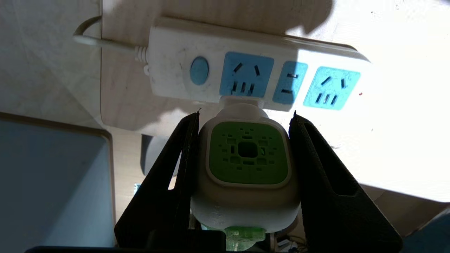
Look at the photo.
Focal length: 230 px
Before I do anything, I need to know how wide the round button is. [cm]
1.3 cm
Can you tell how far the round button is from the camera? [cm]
15.5 cm
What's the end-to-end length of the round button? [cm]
2.0 cm
